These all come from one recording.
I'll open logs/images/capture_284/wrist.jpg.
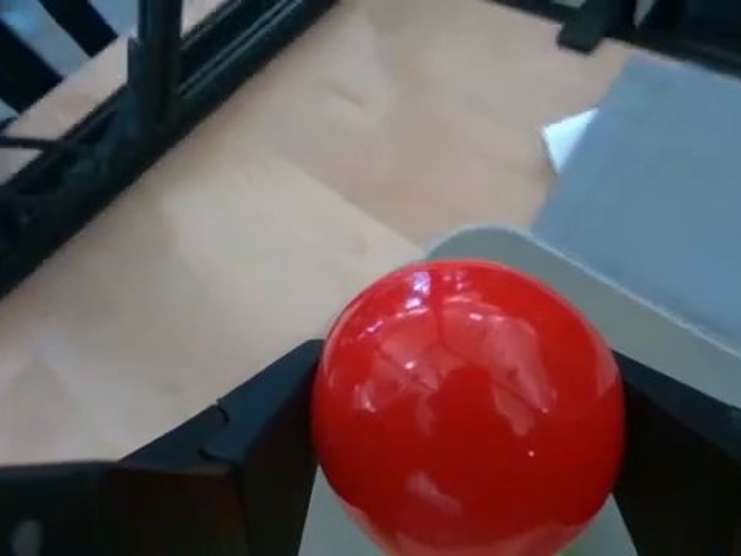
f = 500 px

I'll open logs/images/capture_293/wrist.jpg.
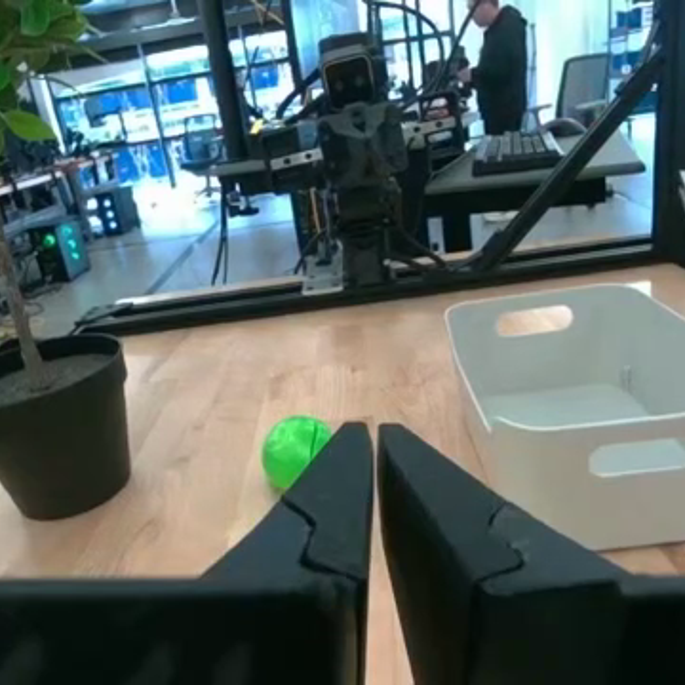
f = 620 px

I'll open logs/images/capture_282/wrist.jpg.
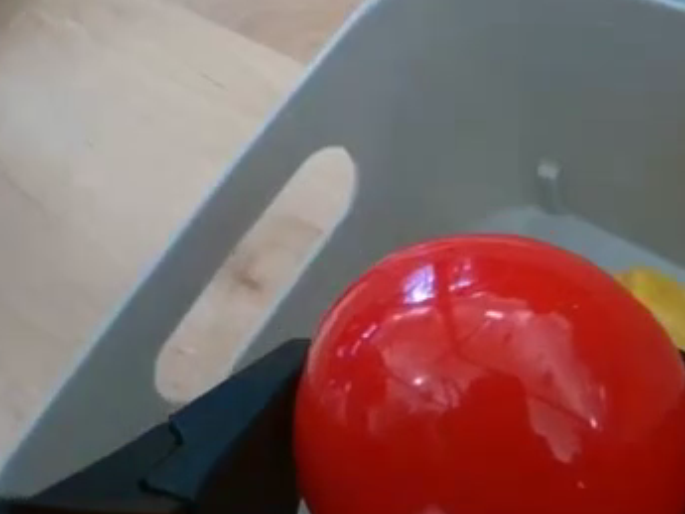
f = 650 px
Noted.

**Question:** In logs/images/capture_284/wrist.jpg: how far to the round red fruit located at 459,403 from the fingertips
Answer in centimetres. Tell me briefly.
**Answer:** 4.0 cm in a straight line.

